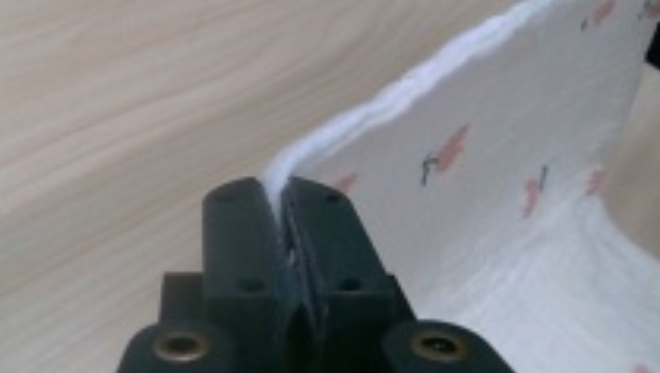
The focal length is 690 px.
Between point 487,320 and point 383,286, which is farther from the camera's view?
point 487,320

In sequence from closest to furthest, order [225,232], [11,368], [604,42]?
[225,232] → [11,368] → [604,42]

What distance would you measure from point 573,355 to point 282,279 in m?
0.261

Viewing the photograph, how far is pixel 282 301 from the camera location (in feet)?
0.261

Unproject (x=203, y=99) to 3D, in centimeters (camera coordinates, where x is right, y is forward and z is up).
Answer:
(-6.3, 33.3, 4.3)

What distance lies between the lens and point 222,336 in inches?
2.83

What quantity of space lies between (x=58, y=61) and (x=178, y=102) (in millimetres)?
60

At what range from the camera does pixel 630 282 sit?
36.2 centimetres

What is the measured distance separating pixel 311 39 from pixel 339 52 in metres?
0.018

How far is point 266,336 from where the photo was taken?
3.06 inches

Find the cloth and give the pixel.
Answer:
(547, 153)

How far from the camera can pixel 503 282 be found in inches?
12.76

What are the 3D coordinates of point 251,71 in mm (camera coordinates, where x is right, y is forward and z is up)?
(-43, 364, 61)

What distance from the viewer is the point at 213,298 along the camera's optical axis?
0.077 m

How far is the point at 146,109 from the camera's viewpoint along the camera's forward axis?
313 millimetres

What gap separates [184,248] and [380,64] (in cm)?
20.0

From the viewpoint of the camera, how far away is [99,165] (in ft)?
0.910

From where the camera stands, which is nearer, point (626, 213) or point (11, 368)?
point (11, 368)
